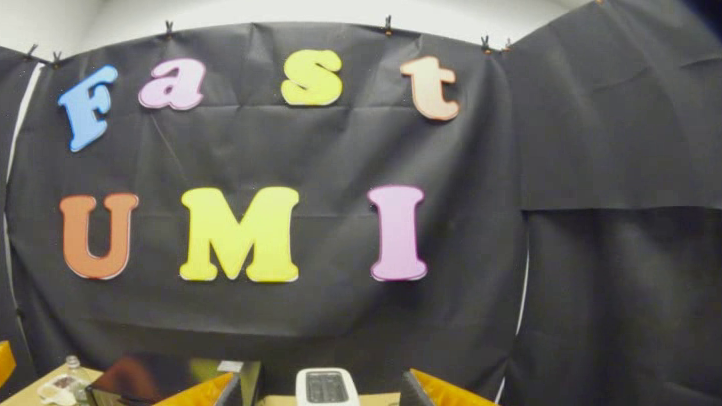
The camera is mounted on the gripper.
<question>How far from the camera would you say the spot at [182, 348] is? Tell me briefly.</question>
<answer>The spot at [182, 348] lies at roughly 76.5 centimeters from the camera.</answer>
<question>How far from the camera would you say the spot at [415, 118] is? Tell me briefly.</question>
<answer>The spot at [415, 118] lies at roughly 98.9 centimeters from the camera.</answer>
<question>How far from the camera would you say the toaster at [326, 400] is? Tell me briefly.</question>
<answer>The toaster at [326, 400] lies at roughly 49.1 centimeters from the camera.</answer>
